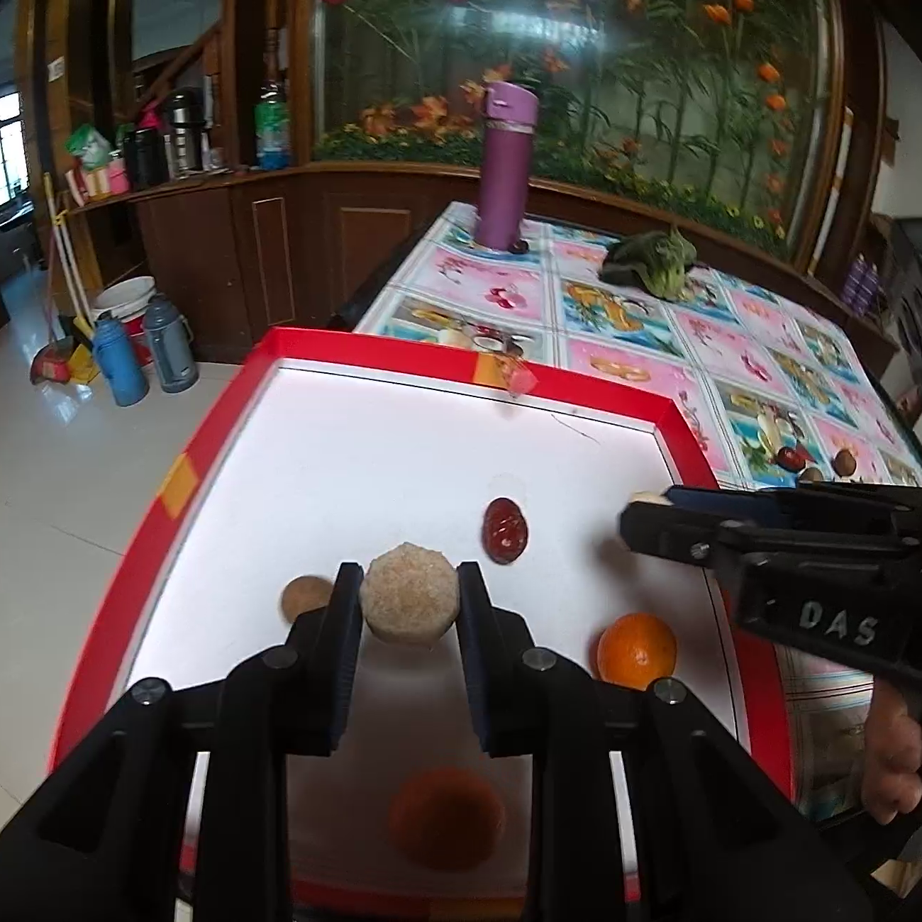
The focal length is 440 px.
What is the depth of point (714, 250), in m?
0.976
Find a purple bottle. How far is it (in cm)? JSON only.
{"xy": [506, 167], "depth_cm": 40.5}
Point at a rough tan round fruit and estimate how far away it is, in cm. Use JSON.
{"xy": [408, 602], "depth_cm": 9.1}
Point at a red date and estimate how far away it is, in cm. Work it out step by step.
Pixel: (503, 530)
Opposite edges: (481, 531), (528, 531)
Apparent size = 528 − 481 = 47 px
True size ≈ 1.9 cm
Depth = focal length × true size ÷ apparent size = 440 × 1.9 ÷ 47 = 17.8 cm
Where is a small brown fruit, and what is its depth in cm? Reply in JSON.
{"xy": [305, 598], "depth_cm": 13.7}
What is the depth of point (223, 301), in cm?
133.2
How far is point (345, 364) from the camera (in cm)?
25.2
